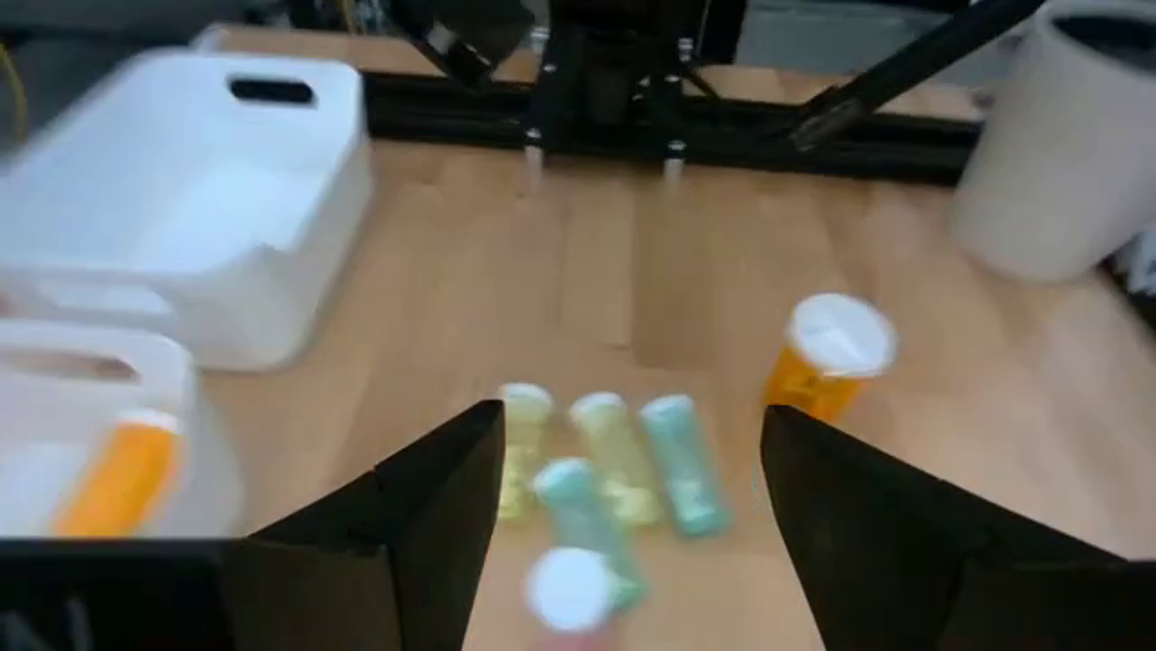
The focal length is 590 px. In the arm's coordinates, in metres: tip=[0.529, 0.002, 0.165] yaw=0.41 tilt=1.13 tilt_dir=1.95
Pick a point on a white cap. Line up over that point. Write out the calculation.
White cap: at (577, 583)
Going straight down, the gripper lands at: (592, 624)
Offset right in the picture ≈ -0.006 m
Offset up in the picture ≈ 0.012 m
Picture right, in the arm's axes = (cos(yaw), sin(yaw)) = (cos(0.41), sin(0.41)) = (0.917, 0.399)
Picture up, in the arm's axes = (-sin(yaw), cos(yaw)) = (-0.399, 0.917)
Move = offset right × picture right + offset up × picture up = -0.006 × (0.917, 0.399) + 0.012 × (-0.399, 0.917) = (-0.010, 0.009) m
Target = tip + move = (0.529, 0.002) + (-0.010, 0.009) = (0.519, 0.011) m
Length of the move = √((-0.010)² + 0.009²) = 0.013 m
Lined up before moving (within 0.02 m)? 0.013 < 0.02, so yes
